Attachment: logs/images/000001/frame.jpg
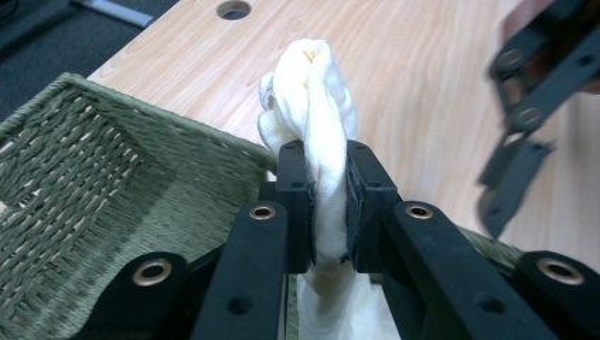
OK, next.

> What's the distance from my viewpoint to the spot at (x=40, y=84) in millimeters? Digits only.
1265
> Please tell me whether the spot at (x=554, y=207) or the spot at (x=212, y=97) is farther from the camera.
spot at (x=212, y=97)
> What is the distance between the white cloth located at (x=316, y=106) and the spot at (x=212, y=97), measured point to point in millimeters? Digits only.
280
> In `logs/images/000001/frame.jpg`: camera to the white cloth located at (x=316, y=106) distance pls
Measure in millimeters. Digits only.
104
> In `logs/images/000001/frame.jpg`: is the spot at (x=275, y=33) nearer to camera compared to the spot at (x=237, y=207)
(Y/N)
N
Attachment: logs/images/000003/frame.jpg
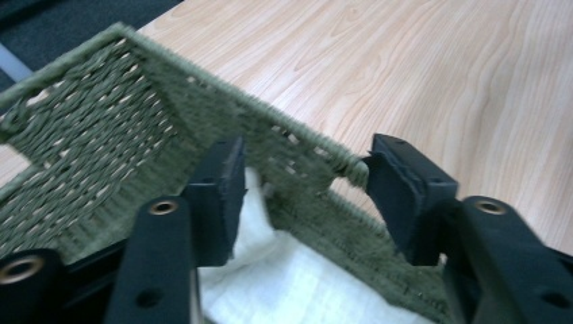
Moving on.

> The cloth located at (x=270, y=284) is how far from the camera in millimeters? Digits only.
208
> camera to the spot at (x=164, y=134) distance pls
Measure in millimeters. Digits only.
250
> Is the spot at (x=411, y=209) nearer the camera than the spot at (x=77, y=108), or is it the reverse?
spot at (x=411, y=209)
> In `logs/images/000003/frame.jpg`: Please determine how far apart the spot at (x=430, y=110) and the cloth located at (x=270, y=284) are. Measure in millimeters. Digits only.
235
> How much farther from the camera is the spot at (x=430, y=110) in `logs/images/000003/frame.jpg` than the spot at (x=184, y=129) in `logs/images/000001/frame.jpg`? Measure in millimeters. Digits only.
119
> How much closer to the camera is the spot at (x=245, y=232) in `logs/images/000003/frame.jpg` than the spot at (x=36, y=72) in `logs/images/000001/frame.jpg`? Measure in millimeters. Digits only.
1122
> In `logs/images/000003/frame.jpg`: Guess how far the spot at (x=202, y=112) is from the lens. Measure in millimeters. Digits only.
189
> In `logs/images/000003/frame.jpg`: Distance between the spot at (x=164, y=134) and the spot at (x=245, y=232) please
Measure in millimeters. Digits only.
126
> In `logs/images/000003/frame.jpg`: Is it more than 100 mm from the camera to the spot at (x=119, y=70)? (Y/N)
Y
